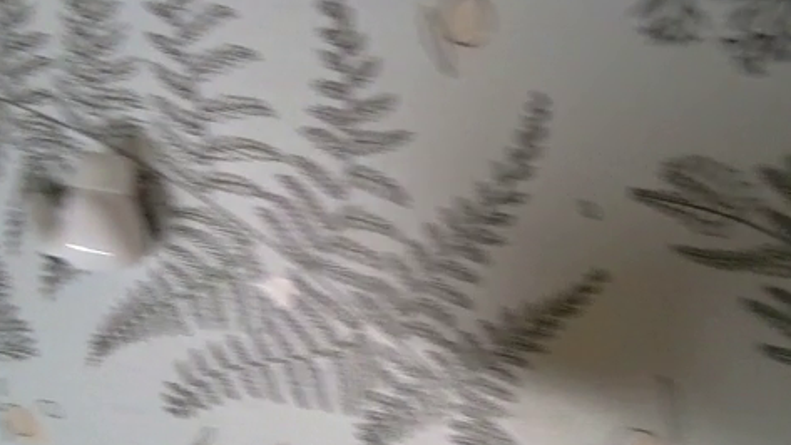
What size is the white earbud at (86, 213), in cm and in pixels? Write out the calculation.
Real size: about 2.1 cm
Edge pixels: (78, 166), (97, 270)
Size in pixels = sqrt((97 - 78)^2 + (270 - 166)^2) = 106 px
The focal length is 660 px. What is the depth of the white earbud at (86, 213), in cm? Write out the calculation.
Depth = focal length * real size / size in pixels = 660 * 2.1 / 106 = 13.1 cm
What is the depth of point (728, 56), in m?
0.085
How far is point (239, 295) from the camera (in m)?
0.126
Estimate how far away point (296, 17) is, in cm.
10.6
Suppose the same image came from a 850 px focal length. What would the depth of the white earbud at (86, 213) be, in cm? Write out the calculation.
Depth = focal length * real size / size in pixels = 850 * 2.1 / 106 = 16.8 cm
